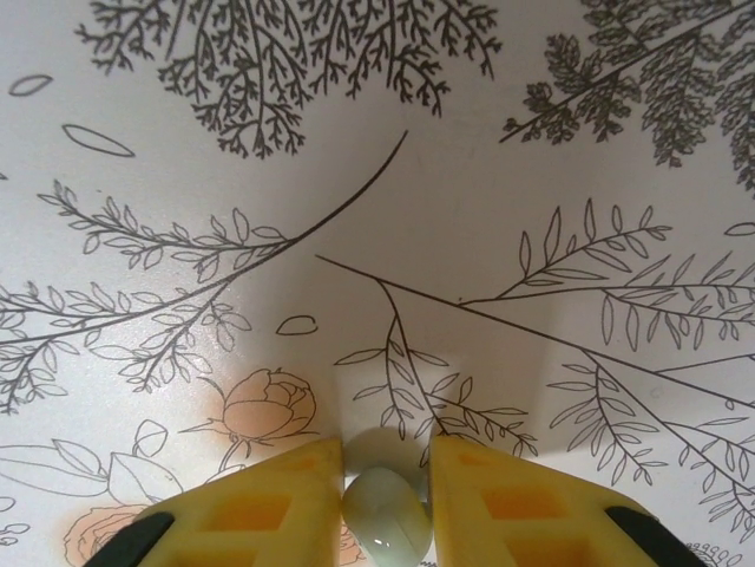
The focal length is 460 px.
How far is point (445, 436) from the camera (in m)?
0.089
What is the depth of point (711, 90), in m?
0.061
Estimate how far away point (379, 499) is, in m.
0.086
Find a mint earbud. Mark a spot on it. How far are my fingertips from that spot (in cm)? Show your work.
Where the fingertips would meet: at (386, 458), depth ≈ 9.3 cm
Mint earbud: at (386, 520), depth ≈ 8.5 cm
Ahead = object depth - fingertip depth = 8.5 - 9.3 = -0.8 cm
Right of the fingertips ≈ 0.0 cm
Down from the fingertips ≈ 0.8 cm
Distance = sqrt(ahead^2 + right^2 + down^2) = sqrt((-0.8)^2 + 0.0^2 + 0.8^2) = 1.1 cm
